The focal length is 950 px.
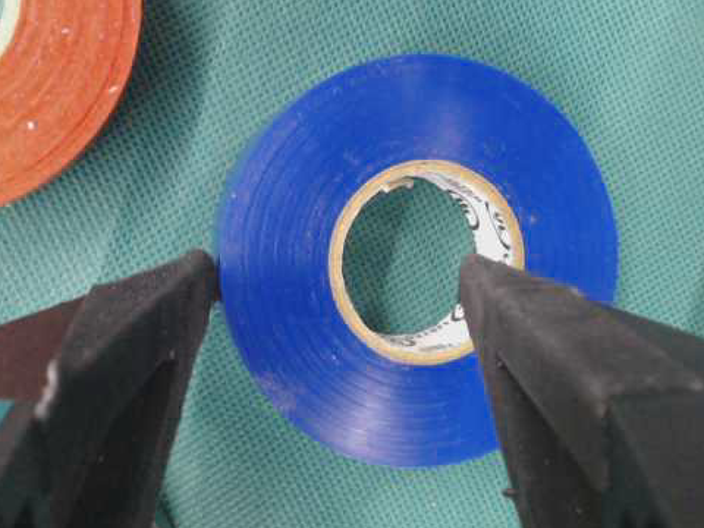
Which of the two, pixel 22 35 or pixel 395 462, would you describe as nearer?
pixel 22 35

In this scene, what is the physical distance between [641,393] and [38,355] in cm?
6.2

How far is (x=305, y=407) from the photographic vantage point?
0.168 metres

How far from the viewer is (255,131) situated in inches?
7.08

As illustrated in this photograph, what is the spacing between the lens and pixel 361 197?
167mm

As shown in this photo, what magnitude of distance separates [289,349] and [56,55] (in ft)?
0.205

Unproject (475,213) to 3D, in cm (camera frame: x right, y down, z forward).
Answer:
(2.4, -1.0, 18.5)

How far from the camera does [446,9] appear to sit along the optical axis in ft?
0.612

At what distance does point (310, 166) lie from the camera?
0.539ft

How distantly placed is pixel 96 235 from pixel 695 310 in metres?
0.124

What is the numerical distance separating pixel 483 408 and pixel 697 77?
0.280 feet

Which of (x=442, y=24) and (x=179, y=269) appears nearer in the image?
(x=179, y=269)

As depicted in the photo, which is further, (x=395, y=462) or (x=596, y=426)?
(x=395, y=462)

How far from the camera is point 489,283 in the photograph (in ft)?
0.466

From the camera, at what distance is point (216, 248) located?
0.546ft

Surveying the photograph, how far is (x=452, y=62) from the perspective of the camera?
6.61 inches

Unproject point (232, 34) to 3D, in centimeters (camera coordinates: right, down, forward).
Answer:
(-2.2, -4.3, 17.8)

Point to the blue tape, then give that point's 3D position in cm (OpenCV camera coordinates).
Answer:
(418, 257), at (1.3, -0.1, 18.9)
